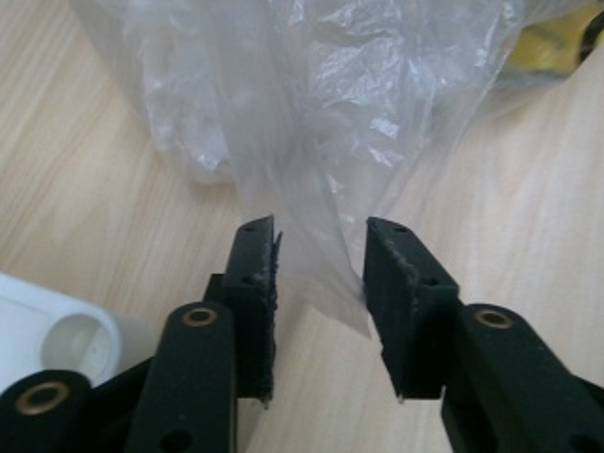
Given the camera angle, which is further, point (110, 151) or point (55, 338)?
point (110, 151)

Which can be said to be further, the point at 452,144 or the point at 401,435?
the point at 452,144

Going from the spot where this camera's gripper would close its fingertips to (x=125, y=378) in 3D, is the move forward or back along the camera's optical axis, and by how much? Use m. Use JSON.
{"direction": "back", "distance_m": 0.050}

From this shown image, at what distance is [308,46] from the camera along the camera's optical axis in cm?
18.4

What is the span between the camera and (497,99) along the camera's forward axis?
7.19 inches

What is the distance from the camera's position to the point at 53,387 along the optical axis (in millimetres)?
58

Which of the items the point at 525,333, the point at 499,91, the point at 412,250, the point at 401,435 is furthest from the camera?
the point at 499,91

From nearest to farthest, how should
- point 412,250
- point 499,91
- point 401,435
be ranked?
point 412,250, point 401,435, point 499,91

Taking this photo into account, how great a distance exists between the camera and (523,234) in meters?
0.176

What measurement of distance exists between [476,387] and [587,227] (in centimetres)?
15.1

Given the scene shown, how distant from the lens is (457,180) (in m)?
0.182

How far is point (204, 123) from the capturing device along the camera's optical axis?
0.170 meters

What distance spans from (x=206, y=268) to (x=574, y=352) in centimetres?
15.1

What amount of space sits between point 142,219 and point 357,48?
123 mm

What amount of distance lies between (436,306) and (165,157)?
14.0cm

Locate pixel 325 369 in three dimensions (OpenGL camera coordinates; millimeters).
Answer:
(9, -56, -162)

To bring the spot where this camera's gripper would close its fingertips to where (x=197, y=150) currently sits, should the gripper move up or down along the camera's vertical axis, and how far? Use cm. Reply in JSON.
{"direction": "up", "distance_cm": 3.9}

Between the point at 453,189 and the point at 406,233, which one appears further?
the point at 453,189

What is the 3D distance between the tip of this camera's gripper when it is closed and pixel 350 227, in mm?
61

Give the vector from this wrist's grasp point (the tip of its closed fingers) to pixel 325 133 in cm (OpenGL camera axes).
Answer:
(0.5, 4.8, -6.3)

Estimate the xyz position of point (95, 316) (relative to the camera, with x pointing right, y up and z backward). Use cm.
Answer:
(-4.5, -2.0, -8.7)

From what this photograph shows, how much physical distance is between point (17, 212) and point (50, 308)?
118mm

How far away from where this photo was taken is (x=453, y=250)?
175 millimetres

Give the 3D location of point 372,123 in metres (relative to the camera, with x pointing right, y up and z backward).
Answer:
(0.030, 0.045, -0.179)

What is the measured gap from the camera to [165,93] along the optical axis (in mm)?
171

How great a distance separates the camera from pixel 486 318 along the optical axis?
0.238ft

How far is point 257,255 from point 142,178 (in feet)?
0.386
